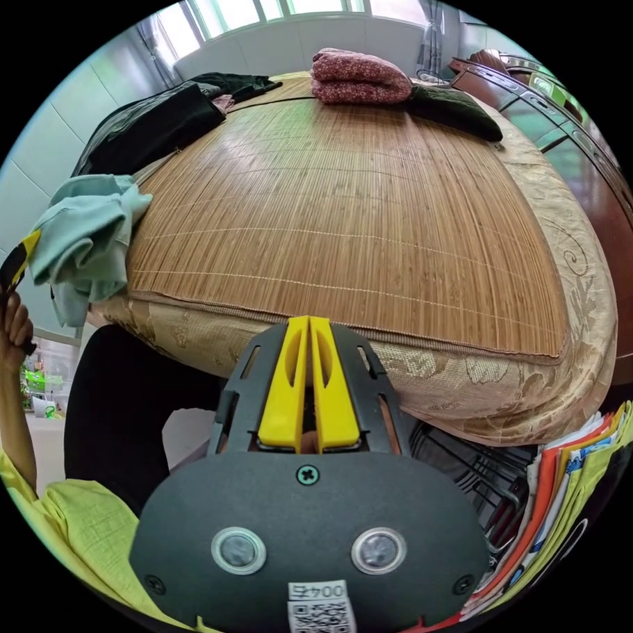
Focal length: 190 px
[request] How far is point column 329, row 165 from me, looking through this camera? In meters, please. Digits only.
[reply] 0.256
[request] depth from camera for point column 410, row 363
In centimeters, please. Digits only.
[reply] 17.0
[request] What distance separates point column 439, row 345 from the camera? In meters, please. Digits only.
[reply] 0.168
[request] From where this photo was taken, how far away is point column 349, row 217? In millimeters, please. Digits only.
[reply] 222
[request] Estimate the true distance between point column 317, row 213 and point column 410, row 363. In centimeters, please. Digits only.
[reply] 20.3
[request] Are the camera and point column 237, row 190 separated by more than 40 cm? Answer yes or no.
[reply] no
